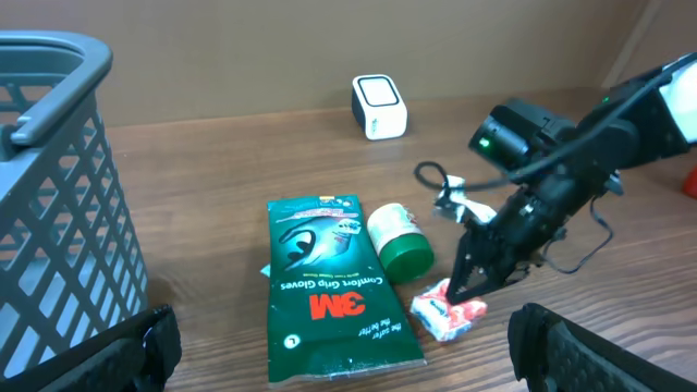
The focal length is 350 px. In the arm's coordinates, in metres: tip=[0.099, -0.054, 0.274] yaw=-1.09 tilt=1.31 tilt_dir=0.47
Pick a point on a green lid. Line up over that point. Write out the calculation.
Green lid: at (407, 254)
Spot straight below the gripper: below the image
Gap right in the image: about 0.081 m
Gap up in the image: about 0.223 m
Image right, in the arm's axes = (cos(yaw), sin(yaw)) = (cos(-1.09), sin(-1.09)) = (0.462, -0.887)
Image up, in the arm's axes = (-sin(yaw), cos(yaw)) = (0.887, 0.462)
Move = gap right * image right + gap up * image up = 0.081 * (0.462, -0.887) + 0.223 * (0.887, 0.462) = (0.235, 0.031) m
Goal = tip + move = (0.099, -0.054) + (0.235, 0.031) = (0.334, -0.023) m
Distance to move = sqrt(0.235^2 + 0.031^2) = 0.237 m
Lined up to begin with (within 0.02 m)? 0.237 >= 0.02, so no
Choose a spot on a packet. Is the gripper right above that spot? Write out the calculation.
Packet: at (340, 331)
Spot straight below the gripper: below the image
Gap right in the image: about 0.005 m
Gap up in the image: about 0.122 m
Image right, in the arm's axes = (cos(yaw), sin(yaw)) = (cos(-1.09), sin(-1.09)) = (0.462, -0.887)
Image up, in the arm's axes = (-sin(yaw), cos(yaw)) = (0.887, 0.462)
Move = gap right * image right + gap up * image up = 0.005 * (0.462, -0.887) + 0.122 * (0.887, 0.462) = (0.111, 0.052) m
Goal = tip + move = (0.099, -0.054) + (0.111, 0.052) = (0.210, -0.002) m
Distance to move = sqrt(0.111^2 + 0.052^2) = 0.123 m
Lined up (within 0.02 m)? 0.123 >= 0.02, so no
